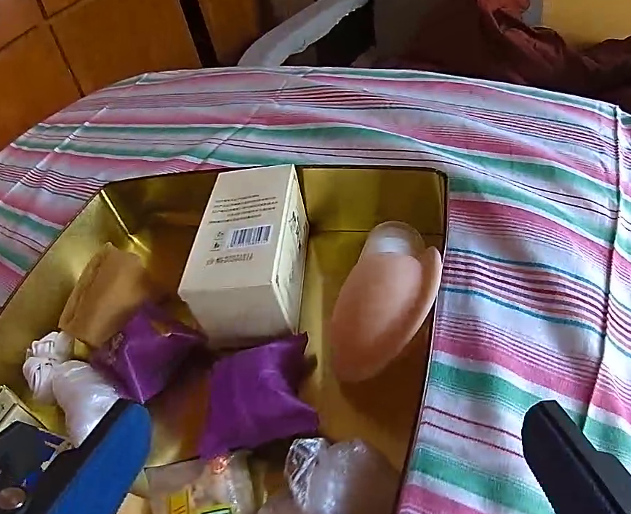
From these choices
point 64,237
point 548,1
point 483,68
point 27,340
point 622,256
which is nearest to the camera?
point 622,256

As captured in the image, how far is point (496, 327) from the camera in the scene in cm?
21.5

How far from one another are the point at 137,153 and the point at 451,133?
33.5cm

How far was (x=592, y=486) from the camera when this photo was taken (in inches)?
2.57

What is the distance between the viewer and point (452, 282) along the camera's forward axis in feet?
0.811

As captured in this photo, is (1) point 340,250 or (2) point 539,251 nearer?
(2) point 539,251

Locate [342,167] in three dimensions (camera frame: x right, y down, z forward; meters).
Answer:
(0.016, -0.054, 0.263)

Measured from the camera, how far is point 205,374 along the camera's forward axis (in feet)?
0.799

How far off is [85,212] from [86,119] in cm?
38.6

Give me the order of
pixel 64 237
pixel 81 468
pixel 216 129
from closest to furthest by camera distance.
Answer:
pixel 81 468
pixel 64 237
pixel 216 129

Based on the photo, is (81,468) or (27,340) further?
(27,340)

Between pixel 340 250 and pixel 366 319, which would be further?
pixel 340 250

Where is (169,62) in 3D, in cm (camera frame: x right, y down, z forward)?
(-38.6, -50.7, 104.5)

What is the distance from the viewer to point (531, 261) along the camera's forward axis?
0.780 feet

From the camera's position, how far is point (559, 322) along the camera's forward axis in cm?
20.9

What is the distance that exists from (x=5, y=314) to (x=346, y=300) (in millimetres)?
236

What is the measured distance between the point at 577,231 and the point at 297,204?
177 mm

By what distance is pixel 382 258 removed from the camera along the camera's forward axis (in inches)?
8.13

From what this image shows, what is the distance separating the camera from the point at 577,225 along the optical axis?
0.819 feet

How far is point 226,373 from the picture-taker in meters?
0.195

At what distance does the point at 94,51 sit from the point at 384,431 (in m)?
1.003

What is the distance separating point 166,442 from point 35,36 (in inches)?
34.91

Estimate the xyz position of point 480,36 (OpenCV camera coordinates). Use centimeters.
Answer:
(24.8, -34.0, 58.8)
